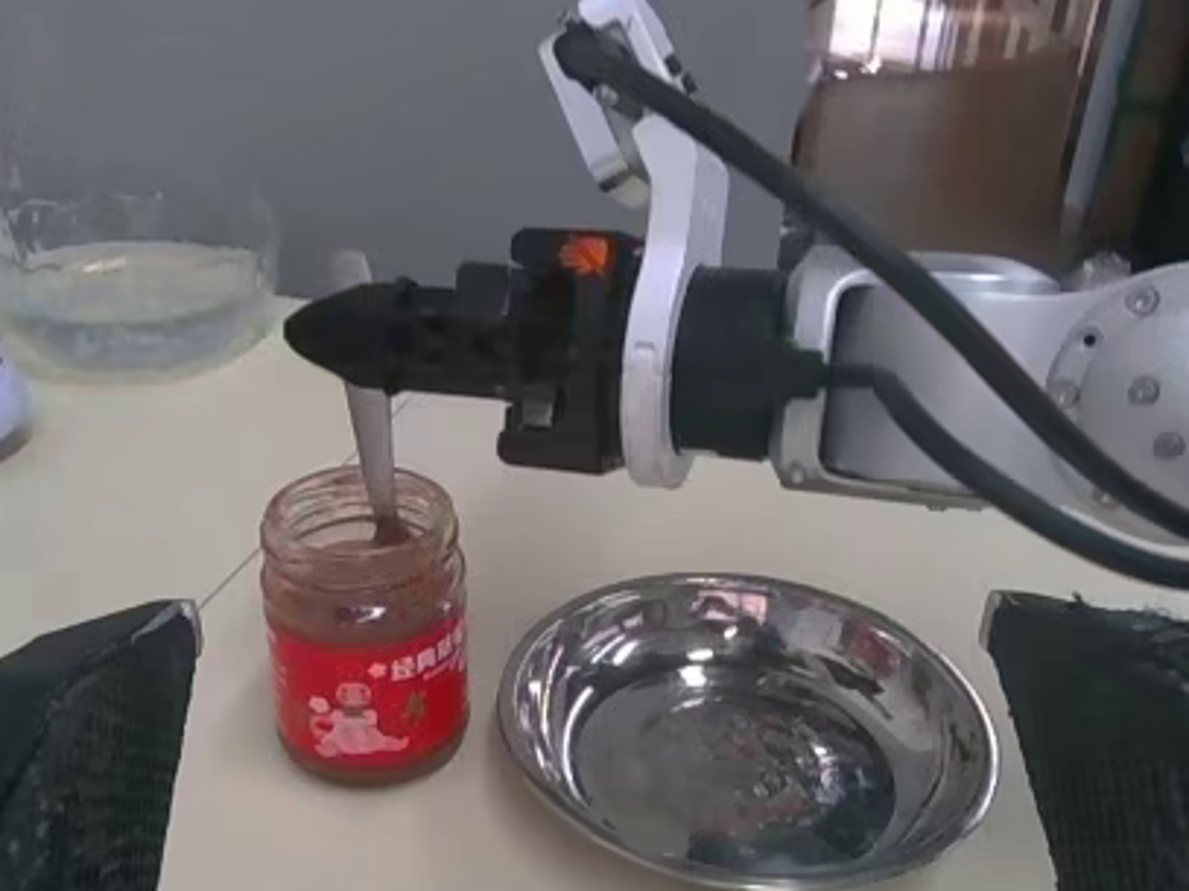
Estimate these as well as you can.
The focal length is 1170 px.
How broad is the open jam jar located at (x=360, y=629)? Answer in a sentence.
For the open jam jar located at (x=360, y=629), the width is 5.3 cm.
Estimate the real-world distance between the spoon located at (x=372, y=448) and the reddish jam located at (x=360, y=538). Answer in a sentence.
The spoon located at (x=372, y=448) and the reddish jam located at (x=360, y=538) are 2.5 cm apart.
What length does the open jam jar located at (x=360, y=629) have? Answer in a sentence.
The estimated length of the open jam jar located at (x=360, y=629) is 9.0 cm.
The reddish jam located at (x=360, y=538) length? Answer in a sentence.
Along its longest axis, the reddish jam located at (x=360, y=538) measures 9.0 cm.
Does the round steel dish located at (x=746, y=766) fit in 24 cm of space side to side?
yes
